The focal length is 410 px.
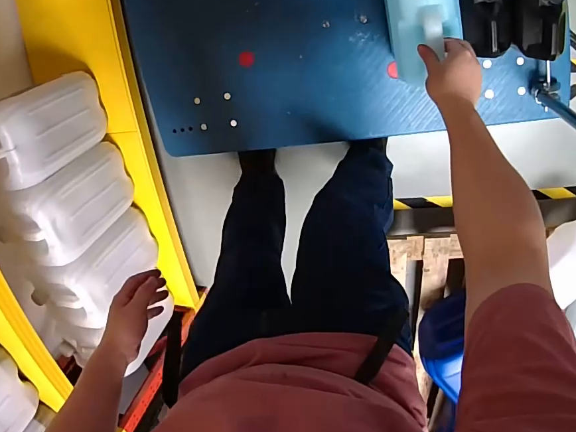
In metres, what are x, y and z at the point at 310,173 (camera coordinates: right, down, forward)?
(0.067, -0.126, 1.204)

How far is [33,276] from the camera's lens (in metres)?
1.000

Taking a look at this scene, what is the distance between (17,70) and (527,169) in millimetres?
1607

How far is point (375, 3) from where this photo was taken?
777 millimetres

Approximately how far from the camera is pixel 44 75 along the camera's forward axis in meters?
1.181

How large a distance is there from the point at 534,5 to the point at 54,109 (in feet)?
3.602

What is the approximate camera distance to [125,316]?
0.514m

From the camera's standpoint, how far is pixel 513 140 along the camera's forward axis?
119.4 centimetres

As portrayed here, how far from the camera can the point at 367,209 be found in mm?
723

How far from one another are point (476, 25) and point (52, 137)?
3.268 ft

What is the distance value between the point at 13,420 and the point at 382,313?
0.831 m

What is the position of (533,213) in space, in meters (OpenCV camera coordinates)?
(0.239, 0.007, 0.348)

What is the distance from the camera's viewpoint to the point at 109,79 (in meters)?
1.084

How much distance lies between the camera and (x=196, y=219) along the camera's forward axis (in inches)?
56.01

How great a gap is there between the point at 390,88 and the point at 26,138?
0.863 metres

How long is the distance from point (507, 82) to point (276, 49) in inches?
21.96

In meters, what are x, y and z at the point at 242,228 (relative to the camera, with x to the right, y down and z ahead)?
(-0.106, 0.030, 0.955)

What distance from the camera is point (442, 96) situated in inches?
19.11
